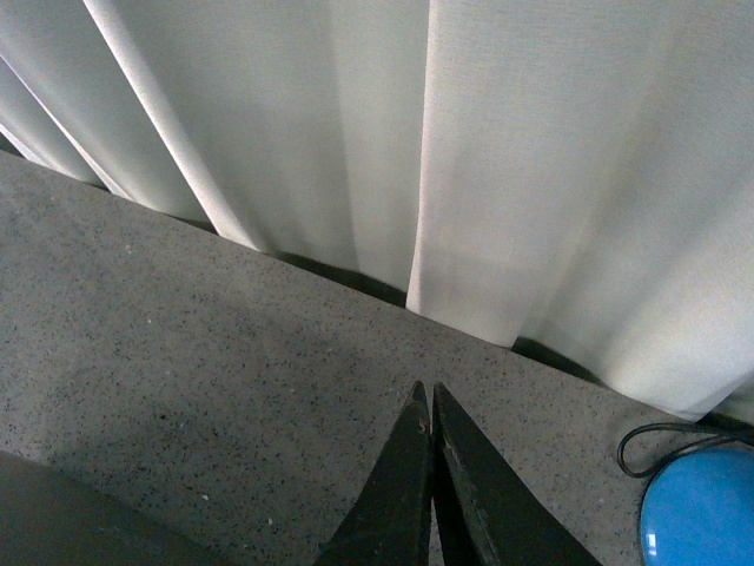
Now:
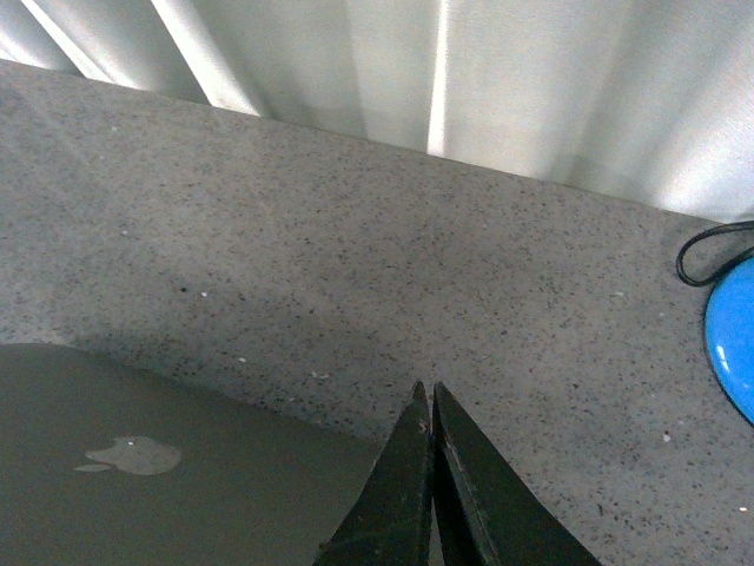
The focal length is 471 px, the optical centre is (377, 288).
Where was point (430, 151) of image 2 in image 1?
[407, 308]
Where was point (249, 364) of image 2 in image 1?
[210, 503]
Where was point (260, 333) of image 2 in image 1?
[227, 471]
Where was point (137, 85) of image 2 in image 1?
[155, 207]
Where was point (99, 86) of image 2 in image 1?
[122, 203]
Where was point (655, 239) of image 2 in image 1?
[602, 422]
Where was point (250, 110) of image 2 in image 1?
[250, 245]
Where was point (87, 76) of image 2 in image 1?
[113, 192]
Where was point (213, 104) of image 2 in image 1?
[220, 234]
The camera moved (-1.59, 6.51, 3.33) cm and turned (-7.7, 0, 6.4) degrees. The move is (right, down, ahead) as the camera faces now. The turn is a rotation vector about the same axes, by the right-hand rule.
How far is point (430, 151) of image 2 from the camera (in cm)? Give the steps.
Same point in image 1: (407, 308)
Lens distortion: small
Corrected for the turn = (407, 308) rotated by (7.7, 0, -6.4) degrees = (406, 241)
Parallax in y = 241 - 151 = 90 px
Pixels from centre = 241 - 288 = -47 px
Depth = (focal length × move down - pixels from centre × move ahead) / parallax = (471 × 6.51 - (-47) × 3.33) / 90 = (3066.21 - (-156.51)) / 90 = 3222.72 / 90 = 35.8 cm
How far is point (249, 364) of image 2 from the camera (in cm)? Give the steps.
Same point in image 1: (210, 503)
Lens distortion: small
Corrected for the turn = (210, 503) rotated by (7.7, 0, -6.4) degrees = (239, 447)
Parallax in y = 447 - 364 = 83 px
Pixels from centre = 447 - 288 = 159 px
Depth = (focal length × move down - pixels from centre × move ahead) / parallax = (471 × 6.51 - 159 × 3.33) / 83 = (3066.21 - 529.47) / 83 = 2536.74 / 83 = 30.6 cm
